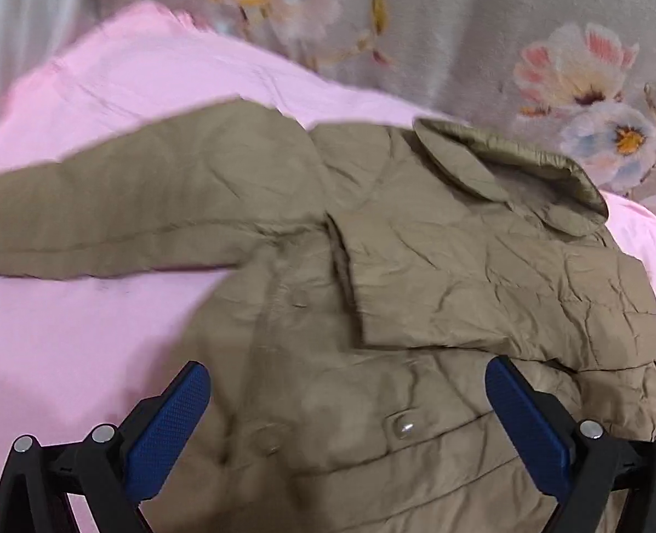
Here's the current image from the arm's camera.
closer to camera: pixel (286, 238) or pixel (397, 380)?
=> pixel (397, 380)
Is the pink sheet at (72, 344) or is pixel (555, 90) the farther one from the camera?
=> pixel (555, 90)
Could you estimate how far pixel (139, 391) is from the camera, in m? Leave out the unit.
=> 0.146
Compute the depth of pixel (410, 414) in camera coordinates. I need it in m. Leave out the unit.
=> 0.162
what's the real distance the pink sheet at (72, 344) to pixel (410, 414)
I need it in m. Leave out the unit.
=> 0.193
does the camera sit more than 0.21 metres from pixel (475, 437)
(Y/N)
=> N
Find the depth of pixel (443, 213). I need it in m. Leave out the unit.
=> 0.289
